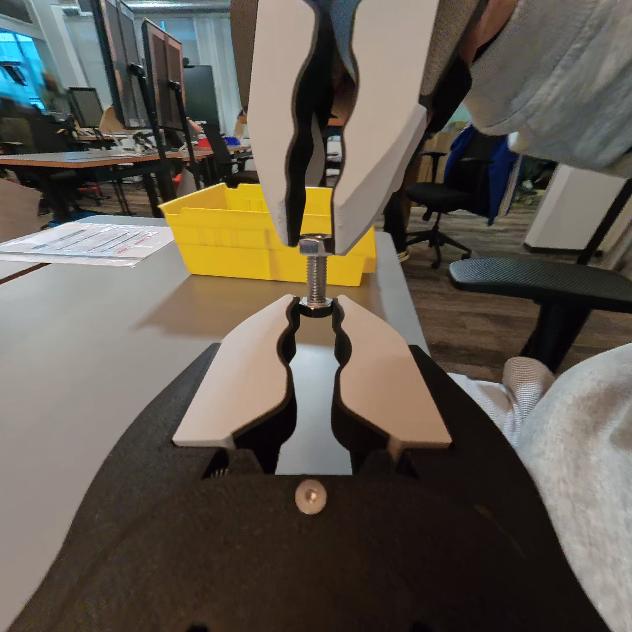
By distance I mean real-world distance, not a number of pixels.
Measure how far the point at x=314, y=346 and the point at x=257, y=292 are from each other.

Around 13.8 cm.

Range to the point at x=340, y=27?

I'd estimate 10.5 cm.

Distance from the point at x=386, y=137 to the point at x=73, y=138?

478.1 cm or so.

How far is the point at x=314, y=346 from where the picture was taken?

I'd estimate 28.5 cm.

hey which is further back, the point at x=73, y=138 or the point at x=386, y=137

the point at x=73, y=138

